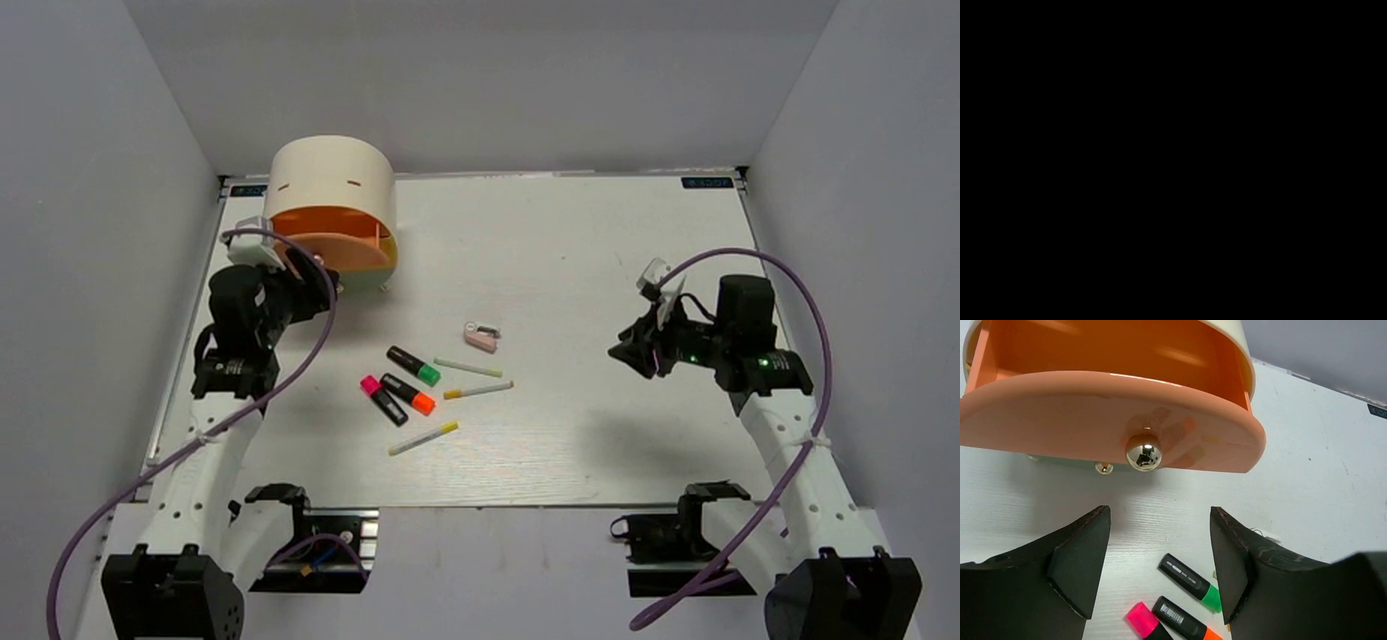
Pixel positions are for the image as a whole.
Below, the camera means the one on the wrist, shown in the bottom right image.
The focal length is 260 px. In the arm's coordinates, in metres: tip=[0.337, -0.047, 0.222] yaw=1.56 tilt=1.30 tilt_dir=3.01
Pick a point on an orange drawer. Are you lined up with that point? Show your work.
Orange drawer: pixel (1114, 413)
Where the gripper would land if lowered straight down: (1098, 554)
Gap right in the picture ≈ -0.034 m (measured parallel to the ground, though from here the point appears right of the landing spot)
Gap up in the picture ≈ 0.042 m
Picture right, in the arm's axes = (cos(yaw), sin(yaw)) = (cos(1.56), sin(1.56)) = (0.011, 1.000)
Picture up, in the arm's axes = (-sin(yaw), cos(yaw)) = (-1.000, 0.011)
Move = gap right × picture right + gap up × picture up = -0.034 × (0.011, 1.000) + 0.042 × (-1.000, 0.011) = (-0.042, -0.034) m
Goal = tip + move = (0.337, -0.047) + (-0.042, -0.034) = (0.295, -0.081) m
Length of the move = √((-0.042)² + (-0.034)²) = 0.054 m
Lined up (within 0.02 m)? 0.054 ≥ 0.02, so no
